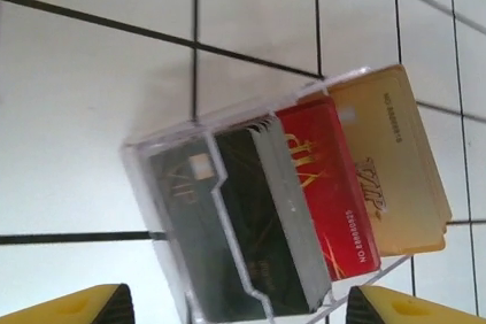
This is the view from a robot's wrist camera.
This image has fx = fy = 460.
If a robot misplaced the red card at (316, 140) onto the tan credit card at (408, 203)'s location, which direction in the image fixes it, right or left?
left

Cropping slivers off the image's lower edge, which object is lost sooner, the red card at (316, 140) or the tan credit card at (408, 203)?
the tan credit card

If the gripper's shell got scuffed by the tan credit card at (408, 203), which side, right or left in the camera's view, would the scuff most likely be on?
right

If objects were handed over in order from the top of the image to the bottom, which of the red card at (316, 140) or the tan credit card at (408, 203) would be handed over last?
the tan credit card

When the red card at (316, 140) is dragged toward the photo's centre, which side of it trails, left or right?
right

